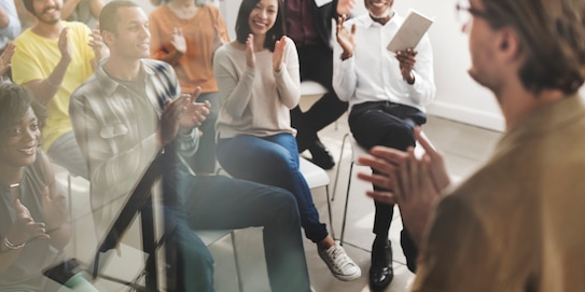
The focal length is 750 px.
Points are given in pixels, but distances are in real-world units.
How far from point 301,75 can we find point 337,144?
224 millimetres

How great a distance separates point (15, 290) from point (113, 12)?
2.67 feet

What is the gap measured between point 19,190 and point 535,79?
1.40m

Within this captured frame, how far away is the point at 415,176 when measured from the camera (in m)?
1.39

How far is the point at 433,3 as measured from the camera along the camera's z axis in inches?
75.2

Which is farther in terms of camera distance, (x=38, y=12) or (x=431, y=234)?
(x=38, y=12)

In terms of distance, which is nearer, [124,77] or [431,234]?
[431,234]

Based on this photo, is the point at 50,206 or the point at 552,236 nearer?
the point at 552,236

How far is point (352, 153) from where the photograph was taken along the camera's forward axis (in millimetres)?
2096

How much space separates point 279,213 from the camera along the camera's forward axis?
7.17 ft

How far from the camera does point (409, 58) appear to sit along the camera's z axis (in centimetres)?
202

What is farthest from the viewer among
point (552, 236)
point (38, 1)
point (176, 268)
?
point (176, 268)

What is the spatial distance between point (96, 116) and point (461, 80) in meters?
0.99

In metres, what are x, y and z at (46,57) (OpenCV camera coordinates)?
(-0.64, -0.23, 1.95)

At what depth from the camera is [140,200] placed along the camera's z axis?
223 cm

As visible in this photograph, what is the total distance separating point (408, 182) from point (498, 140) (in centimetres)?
21

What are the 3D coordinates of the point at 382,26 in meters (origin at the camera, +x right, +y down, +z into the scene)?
(0.24, -0.31, 1.98)

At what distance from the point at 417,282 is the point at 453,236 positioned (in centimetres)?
12

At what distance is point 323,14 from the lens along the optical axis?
214 centimetres

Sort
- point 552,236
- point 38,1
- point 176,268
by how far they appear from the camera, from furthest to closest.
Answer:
point 176,268, point 38,1, point 552,236

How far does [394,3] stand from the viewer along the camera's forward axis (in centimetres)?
202

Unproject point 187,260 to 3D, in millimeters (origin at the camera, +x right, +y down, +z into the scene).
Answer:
(-312, 341, 2242)

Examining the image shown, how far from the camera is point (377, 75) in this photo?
2061mm
